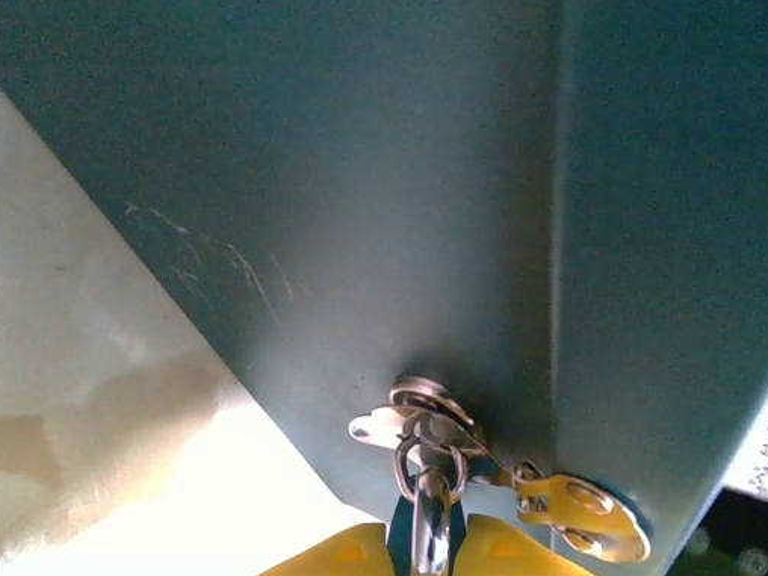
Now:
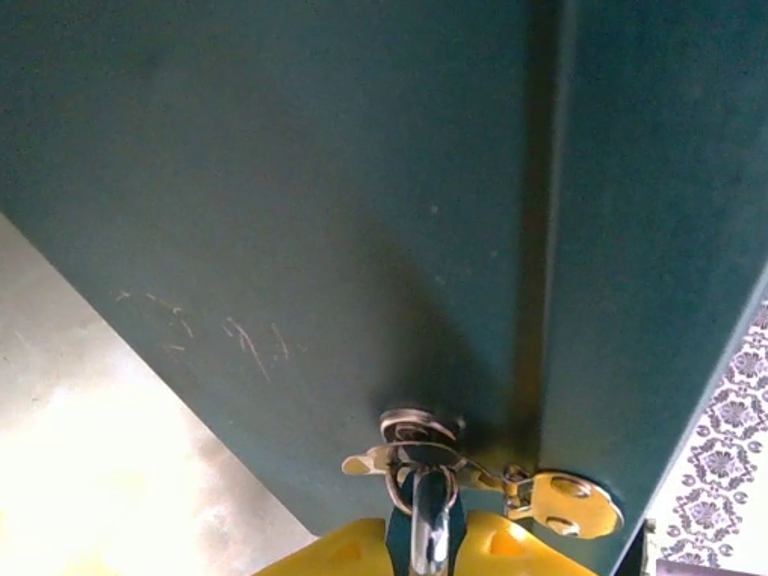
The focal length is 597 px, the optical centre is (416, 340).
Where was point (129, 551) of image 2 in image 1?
[203, 471]
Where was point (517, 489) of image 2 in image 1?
moved
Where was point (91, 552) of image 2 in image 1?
[158, 473]
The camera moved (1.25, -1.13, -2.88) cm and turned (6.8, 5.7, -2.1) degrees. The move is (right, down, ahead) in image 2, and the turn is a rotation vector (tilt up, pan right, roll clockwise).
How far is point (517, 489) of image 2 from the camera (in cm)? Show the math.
Same point in image 1: it moved, so can't triangulate
Depth by eye ≈ 8.9 cm
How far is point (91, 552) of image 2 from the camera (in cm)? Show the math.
Same point in image 1: (158, 473)
Lens distortion: small
Corrected for the turn = (158, 473) rotated by (-6.8, -5.7, 2.1) degrees = (67, 547)
Parallax in x = 67 − 91 = -24 px
Pixels from centre = 67 − 416 = -349 px
Depth = (focal length × move right − pixels from centre × move ahead) / parallax = (597 × 1.25 − (-349) × (-2.88)) / (-24) = (746.25 − 1005.12) / (-24) = -258.87 / (-24) = 10.8 cm
